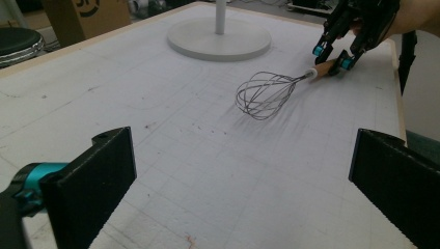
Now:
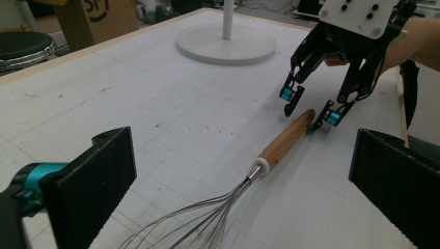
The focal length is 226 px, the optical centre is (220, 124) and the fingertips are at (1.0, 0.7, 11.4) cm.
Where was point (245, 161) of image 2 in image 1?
[240, 163]
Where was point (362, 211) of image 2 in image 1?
[362, 213]
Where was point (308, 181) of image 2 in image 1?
[306, 183]
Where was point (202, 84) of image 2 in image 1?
[195, 81]
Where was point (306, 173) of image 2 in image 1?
[304, 175]
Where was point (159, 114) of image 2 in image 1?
[149, 114]
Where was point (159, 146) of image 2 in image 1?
[148, 149]
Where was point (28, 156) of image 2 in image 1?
[8, 162]
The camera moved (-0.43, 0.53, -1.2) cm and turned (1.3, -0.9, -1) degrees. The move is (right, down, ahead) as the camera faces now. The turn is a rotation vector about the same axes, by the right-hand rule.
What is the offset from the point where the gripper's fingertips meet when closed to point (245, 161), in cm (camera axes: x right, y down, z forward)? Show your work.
Same point in image 1: (240, 163)
Lens distortion: small
Corrected for the turn = (240, 163) rotated by (-1.3, 0.9, 1) degrees = (243, 169)
Shift in y = 169 - 161 = 8 px, too small to triangulate
Estimated depth ≈ 23.6 cm
Right of the camera = (x - centre x) · depth / focal length = (245 - 220) · 23.6 / 226 = 2.6 cm
Down from the camera = (y - centre y) · depth / focal length = (161 - 124) · 23.6 / 226 = 3.9 cm
From the fingertips = (right, down, depth) - fingertips = (2.6, 3.9, 23.6) - (1.0, 0.7, 11.4) = (1.6, 3.2, 12.2) cm
Between the fingers? no
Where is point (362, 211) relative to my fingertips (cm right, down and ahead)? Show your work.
Same point in image 1: (362, 213)
Lens distortion: small, but the point shifts too little to triangulate reliably
Estimated depth ≈ 20.0 cm
Right of the camera ≈ 12.8 cm
Down from the camera ≈ 7.7 cm
From the fingertips = (right, down, depth) - fingertips = (12.8, 7.7, 20.0) - (1.0, 0.7, 11.4) = (11.8, 7.0, 8.6) cm
Between the fingers? no
